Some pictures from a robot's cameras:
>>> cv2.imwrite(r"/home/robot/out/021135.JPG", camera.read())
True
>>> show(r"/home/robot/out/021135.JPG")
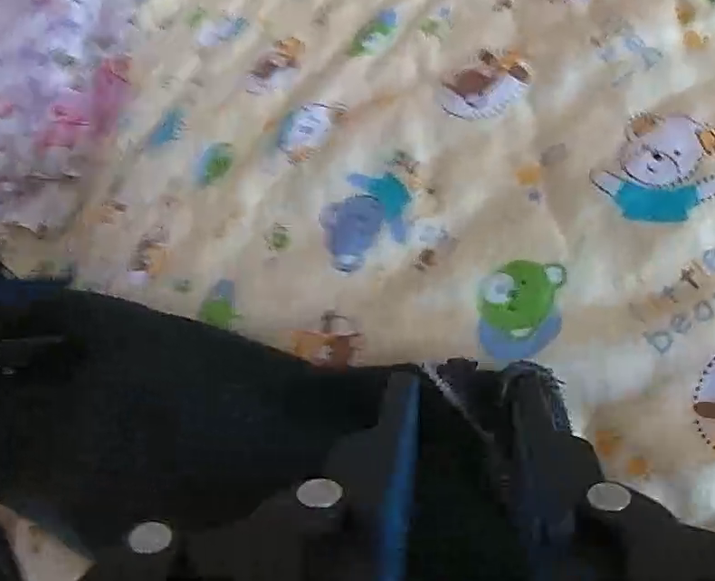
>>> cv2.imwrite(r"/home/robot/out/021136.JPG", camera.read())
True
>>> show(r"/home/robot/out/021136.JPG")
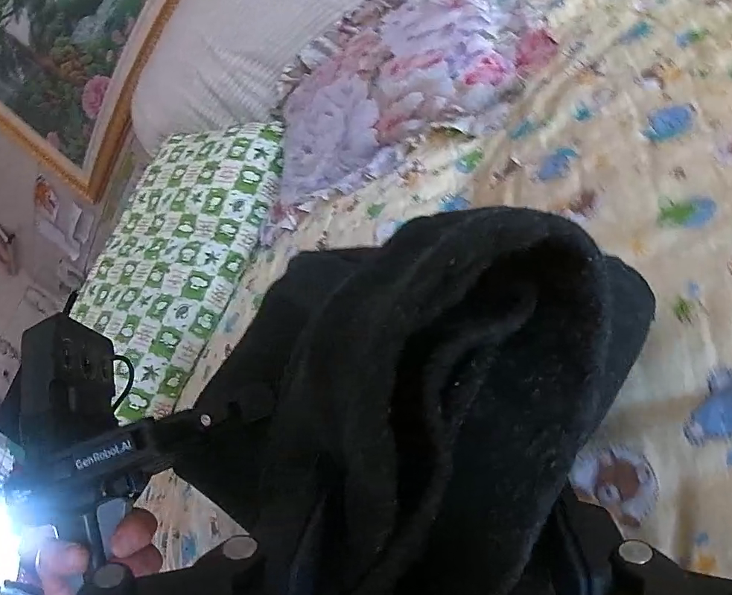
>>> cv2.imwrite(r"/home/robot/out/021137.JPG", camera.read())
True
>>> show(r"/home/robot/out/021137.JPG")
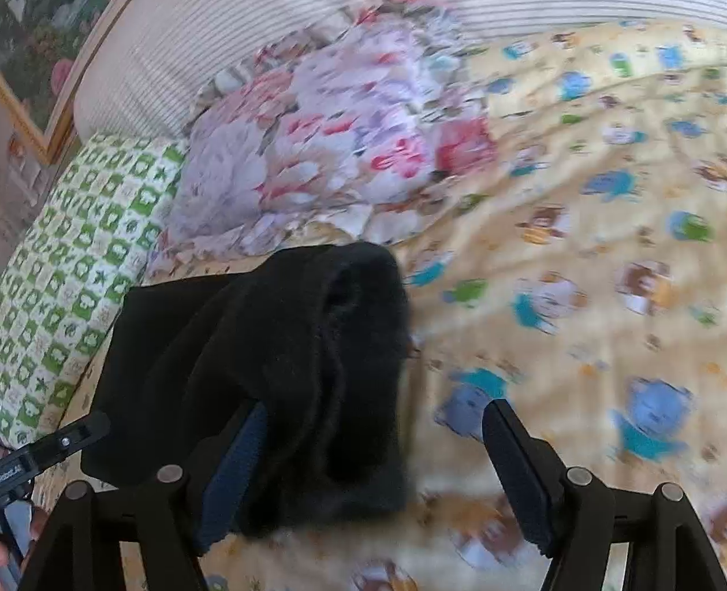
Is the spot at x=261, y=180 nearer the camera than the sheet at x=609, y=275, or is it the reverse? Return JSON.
{"estimate": "sheet at x=609, y=275"}
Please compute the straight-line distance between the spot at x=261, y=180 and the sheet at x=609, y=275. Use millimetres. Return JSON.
{"estimate_mm": 301}
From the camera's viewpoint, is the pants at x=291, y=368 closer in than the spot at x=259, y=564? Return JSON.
{"estimate": true}
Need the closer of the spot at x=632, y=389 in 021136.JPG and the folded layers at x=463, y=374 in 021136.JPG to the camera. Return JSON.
{"estimate": "folded layers at x=463, y=374 in 021136.JPG"}
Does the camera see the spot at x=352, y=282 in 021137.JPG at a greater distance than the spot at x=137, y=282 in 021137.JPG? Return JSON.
{"estimate": false}
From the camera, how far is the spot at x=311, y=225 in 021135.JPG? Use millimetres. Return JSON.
{"estimate_mm": 196}
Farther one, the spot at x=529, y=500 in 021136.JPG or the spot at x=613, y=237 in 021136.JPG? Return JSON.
{"estimate": "spot at x=613, y=237 in 021136.JPG"}
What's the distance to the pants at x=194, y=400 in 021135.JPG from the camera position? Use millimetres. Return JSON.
{"estimate_mm": 180}
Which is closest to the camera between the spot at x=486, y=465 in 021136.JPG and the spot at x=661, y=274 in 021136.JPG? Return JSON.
{"estimate": "spot at x=486, y=465 in 021136.JPG"}
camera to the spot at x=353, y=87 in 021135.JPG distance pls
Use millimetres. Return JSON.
{"estimate_mm": 205}
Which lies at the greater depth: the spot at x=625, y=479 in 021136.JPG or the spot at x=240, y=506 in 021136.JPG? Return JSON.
{"estimate": "spot at x=240, y=506 in 021136.JPG"}
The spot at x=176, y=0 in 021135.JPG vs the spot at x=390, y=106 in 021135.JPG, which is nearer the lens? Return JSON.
{"estimate": "spot at x=390, y=106 in 021135.JPG"}
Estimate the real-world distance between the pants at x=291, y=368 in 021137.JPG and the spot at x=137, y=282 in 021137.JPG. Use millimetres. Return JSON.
{"estimate_mm": 488}
